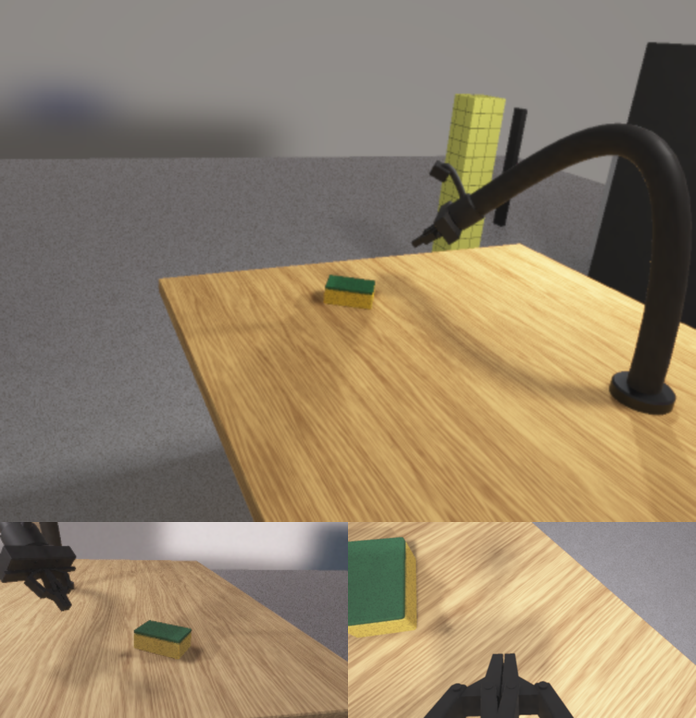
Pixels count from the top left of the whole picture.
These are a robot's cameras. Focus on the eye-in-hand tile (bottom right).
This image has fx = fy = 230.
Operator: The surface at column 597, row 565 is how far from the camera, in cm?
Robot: about 112.9cm
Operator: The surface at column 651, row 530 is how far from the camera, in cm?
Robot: about 123.6cm
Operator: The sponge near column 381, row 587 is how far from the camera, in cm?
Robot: about 21.4cm
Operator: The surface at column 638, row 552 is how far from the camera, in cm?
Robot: about 117.6cm
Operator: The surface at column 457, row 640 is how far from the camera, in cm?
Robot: about 23.8cm
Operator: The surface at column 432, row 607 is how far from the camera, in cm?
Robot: about 25.0cm
